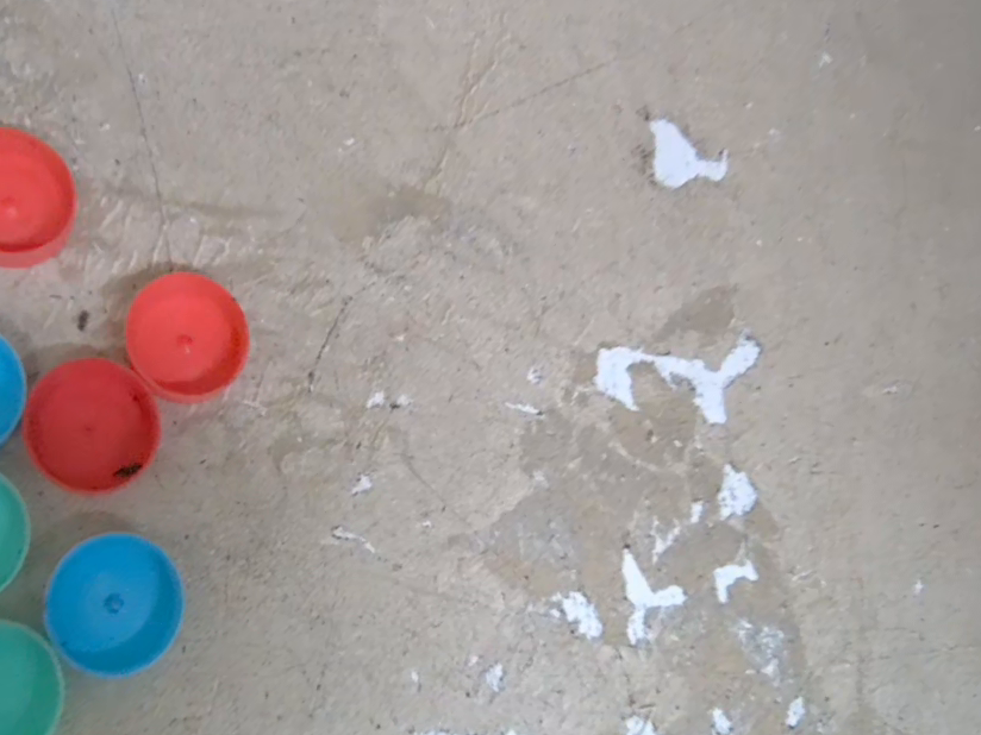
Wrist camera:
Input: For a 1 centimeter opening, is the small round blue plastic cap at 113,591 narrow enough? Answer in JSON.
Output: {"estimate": false}
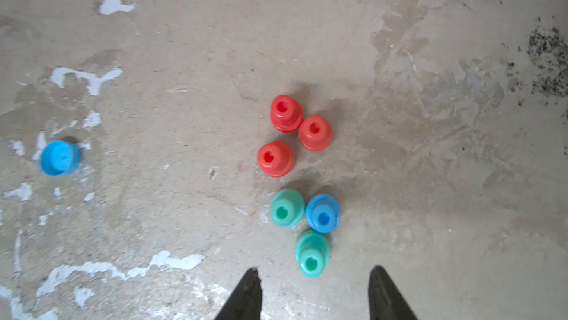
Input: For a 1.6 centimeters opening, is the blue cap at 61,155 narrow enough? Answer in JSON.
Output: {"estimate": false}
